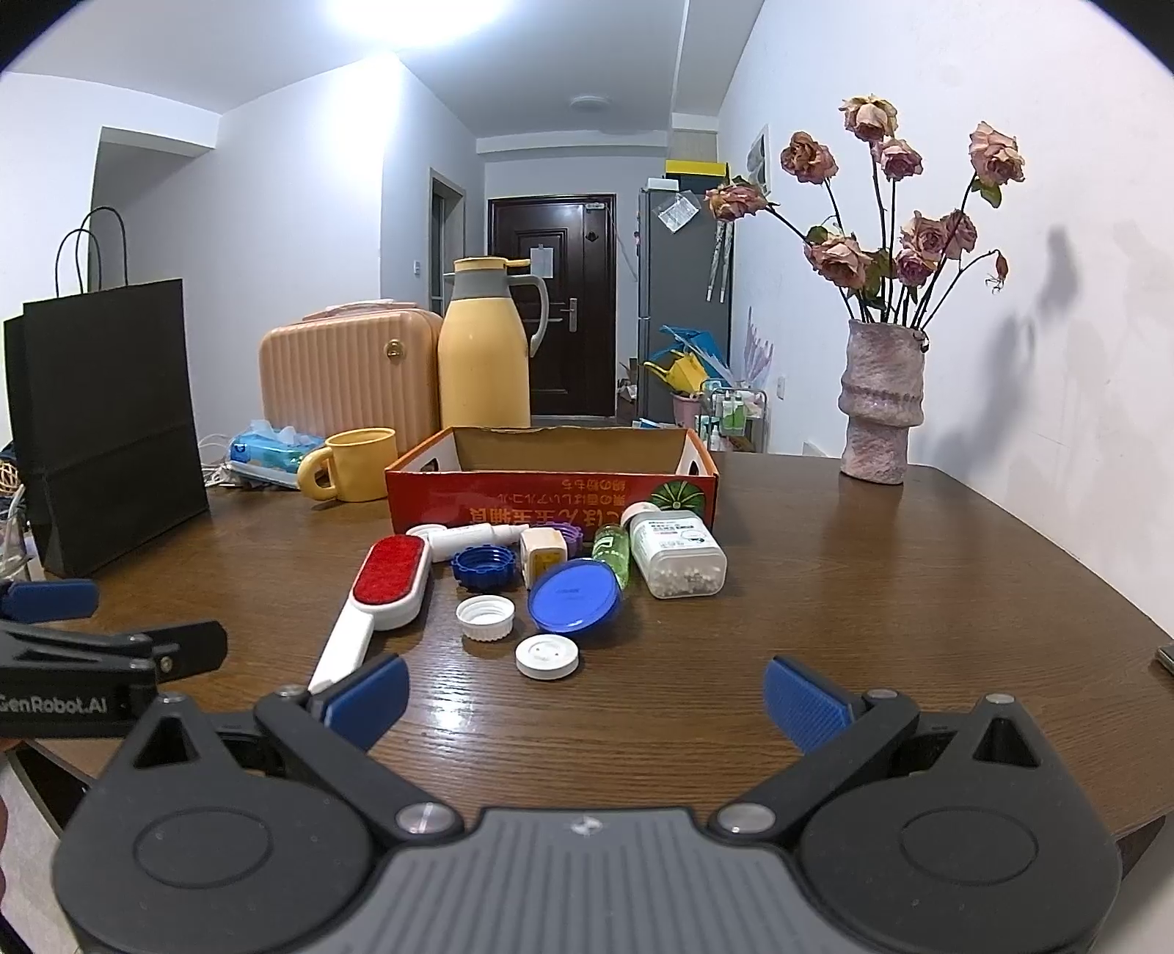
Prompt: If the green bottle seen at (617,541) and the yellow mug were packed in a box in reverse order from how the photo shows them, which side would the yellow mug be on, right or left?
Response: Right

Prompt: To push the yellow mug away from the small white cap seen at (544,657), should I put my hand on the right or left side of the yellow mug, as seen from the camera?
Response: Right

Prompt: Of the statements the dark blue cap seen at (572,597) is nearer or the yellow mug is nearer, regarding closeness to the lens, which one is an error?
Response: The yellow mug is nearer

